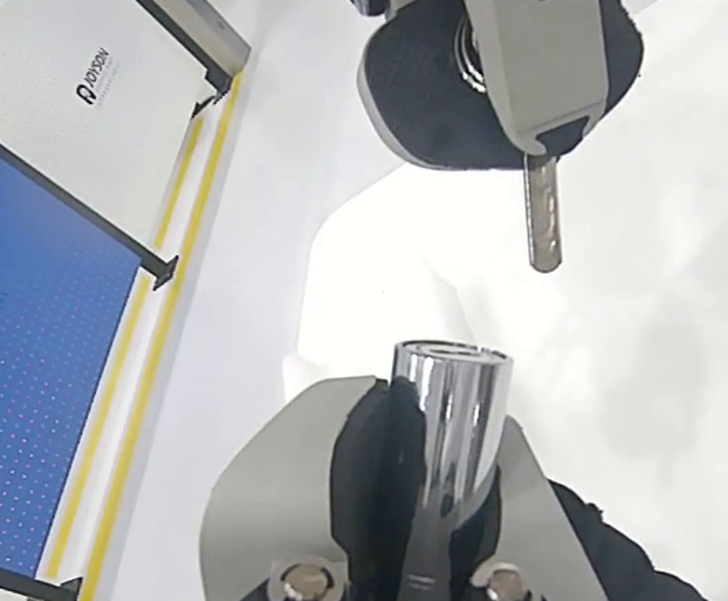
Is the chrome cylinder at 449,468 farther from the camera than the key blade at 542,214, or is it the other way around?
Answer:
I think the key blade.
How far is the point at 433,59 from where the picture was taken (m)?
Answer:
Somewhere near 0.15 meters.
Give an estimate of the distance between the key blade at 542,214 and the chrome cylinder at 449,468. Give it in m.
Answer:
It comes to 0.07 meters.
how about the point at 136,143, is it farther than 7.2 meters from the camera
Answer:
no
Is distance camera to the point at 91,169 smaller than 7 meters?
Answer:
yes
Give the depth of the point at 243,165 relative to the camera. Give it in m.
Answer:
It's roughly 3.18 meters from the lens.
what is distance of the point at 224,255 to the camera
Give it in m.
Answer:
It's roughly 2.72 meters from the lens.
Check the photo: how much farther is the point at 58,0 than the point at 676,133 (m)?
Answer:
By about 2.78 meters.
